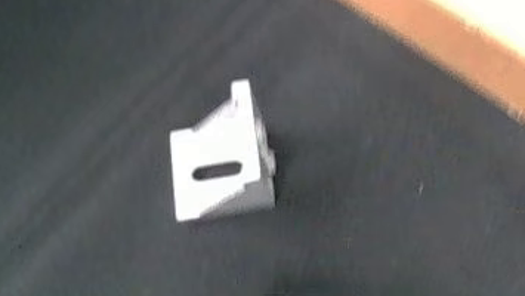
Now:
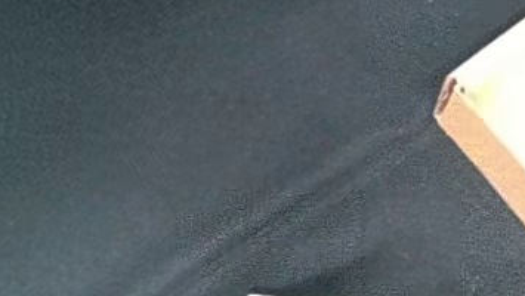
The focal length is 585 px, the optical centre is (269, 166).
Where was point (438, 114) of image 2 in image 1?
out of view
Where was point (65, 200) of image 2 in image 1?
[3, 116]
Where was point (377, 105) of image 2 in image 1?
out of view
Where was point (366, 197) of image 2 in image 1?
[256, 45]
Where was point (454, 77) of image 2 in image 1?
out of view
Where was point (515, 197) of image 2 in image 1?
[371, 4]
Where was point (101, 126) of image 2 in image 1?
[22, 51]
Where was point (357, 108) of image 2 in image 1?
out of view
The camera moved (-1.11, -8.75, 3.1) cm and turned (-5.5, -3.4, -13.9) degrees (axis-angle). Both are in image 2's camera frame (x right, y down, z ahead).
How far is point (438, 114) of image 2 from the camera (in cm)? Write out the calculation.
Match in image 1: out of view, so can't triangulate
Depth ≈ 21.9 cm
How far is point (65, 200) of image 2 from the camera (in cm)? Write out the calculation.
Match in image 1: (3, 116)
Lens distortion: small
With the camera's turn undone = (3, 116) rotated by (5.5, 3.4, 13.9) degrees = (65, 3)
Parallax in y = 3 − 200 = -197 px
Pixels from centre = 3 − 166 = -163 px
Depth = (focal length × move down − pixels from centre × move ahead) ÷ parallax = (585 × (-8.75) − (-163) × 3.1) ÷ (-197) = (-5118.75 − (-505.3)) ÷ (-197) = -4613.45 ÷ (-197) = 23.4 cm
